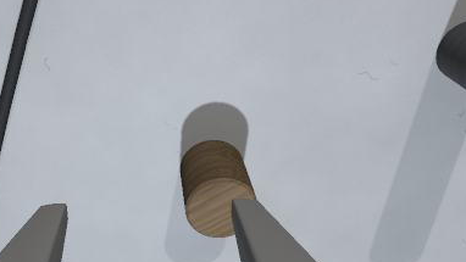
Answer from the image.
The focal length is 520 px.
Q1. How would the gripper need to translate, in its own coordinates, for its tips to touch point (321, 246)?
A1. Relative to the gripper's fingertips, point (321, 246) is positioned 0.080 m right, 0.087 m down and 0.092 m forward.

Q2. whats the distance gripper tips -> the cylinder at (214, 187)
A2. The cylinder at (214, 187) is located 0.072 m from the end effector's fingertips.

